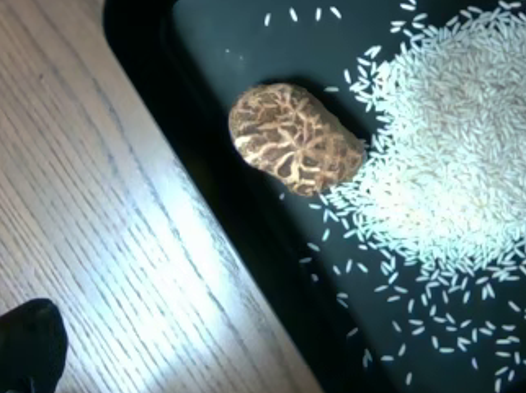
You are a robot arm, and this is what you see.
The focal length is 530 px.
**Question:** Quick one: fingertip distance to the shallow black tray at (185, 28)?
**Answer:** 0.196 meters.

